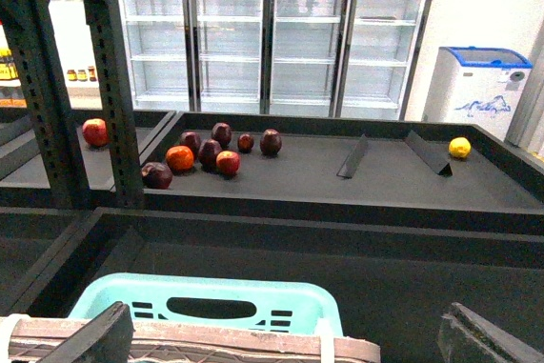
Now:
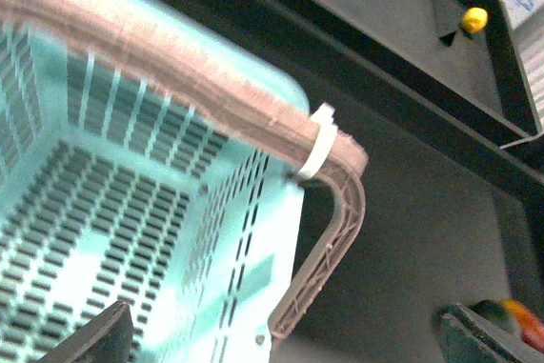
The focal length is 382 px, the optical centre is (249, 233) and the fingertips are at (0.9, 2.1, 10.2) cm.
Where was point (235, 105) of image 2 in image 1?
[249, 353]
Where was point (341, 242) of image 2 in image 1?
out of view
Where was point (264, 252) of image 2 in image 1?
out of view
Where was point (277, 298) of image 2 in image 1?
out of view
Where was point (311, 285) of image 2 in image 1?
out of view
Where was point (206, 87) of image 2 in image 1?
[223, 351]
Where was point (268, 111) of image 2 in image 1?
[274, 348]
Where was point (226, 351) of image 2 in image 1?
out of view
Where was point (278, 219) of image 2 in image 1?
out of view
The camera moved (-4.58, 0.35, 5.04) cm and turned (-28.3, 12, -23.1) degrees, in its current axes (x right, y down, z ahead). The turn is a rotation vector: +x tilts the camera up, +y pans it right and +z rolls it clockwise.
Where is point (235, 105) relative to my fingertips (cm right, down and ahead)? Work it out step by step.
Match in image 1: (249, 353)
Lens distortion: small
Corrected for the turn = (249, 353) rotated by (28.3, -12, 23.1) degrees = (160, 138)
Shift in x = 160 - 235 = -75 px
Pixels from centre = 160 - 249 = -89 px
Depth = (focal length * move right - pixels from centre * move ahead) / shift = (382 * (-4.58) - (-89) * 5.04) / (-75) = (-1749.56 - (-448.56)) / (-75) = -1301 / (-75) = 17.3 cm
Right of the camera = (x - centre x) * depth / focal length = (235 - 249) * 17.3 / 382 = -0.6 cm
Down from the camera = (y - centre y) * depth / focal length = (105 - 233) * 17.3 / 382 = -5.8 cm
From the fingertips = (right, down, depth) - fingertips = (-0.6, -5.8, 17.3) - (0.9, 2.1, 10.2) = (-1.5, -7.9, 7.1) cm
If I closed now, would that point be between the fingertips? no
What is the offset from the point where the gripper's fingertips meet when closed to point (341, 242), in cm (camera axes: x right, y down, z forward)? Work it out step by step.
Match in image 1: out of view, so can't triangulate
Depth by eye: about 21.2 cm
Right of the camera = (x - centre x) * depth / focal length = (341 - 249) * 21.2 / 382 = 5.1 cm
Down from the camera = (y - centre y) * depth / focal length = (242 - 233) * 21.2 / 382 = 0.5 cm
From the fingertips = (right, down, depth) - fingertips = (5.1, 0.5, 21.2) - (0.9, 2.1, 10.2) = (4.2, -1.6, 11.0) cm
If I closed now, would that point be between the fingertips? no
